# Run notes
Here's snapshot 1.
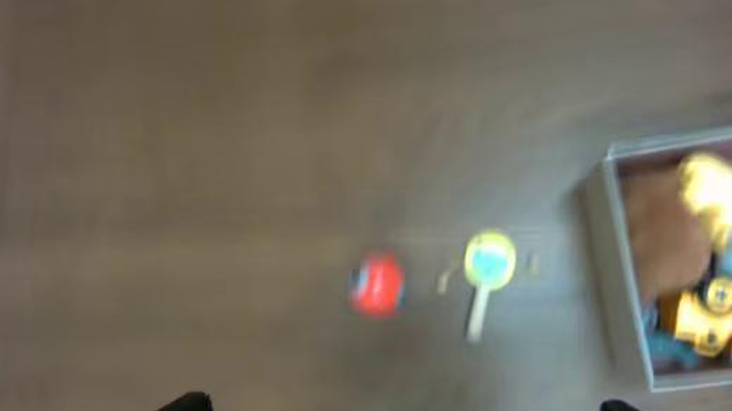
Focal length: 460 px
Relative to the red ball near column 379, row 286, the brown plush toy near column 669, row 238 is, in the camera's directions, 239 mm right, 44 mm up and 81 mm back.
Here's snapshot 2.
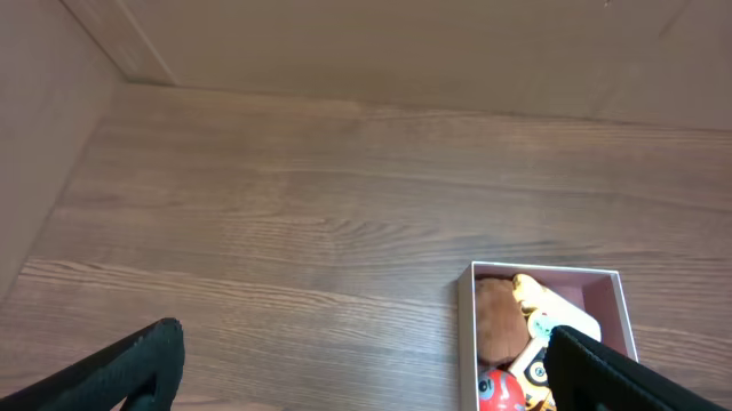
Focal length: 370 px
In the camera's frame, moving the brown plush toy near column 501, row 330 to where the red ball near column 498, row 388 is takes 16 mm left, 56 mm down and 38 mm back.
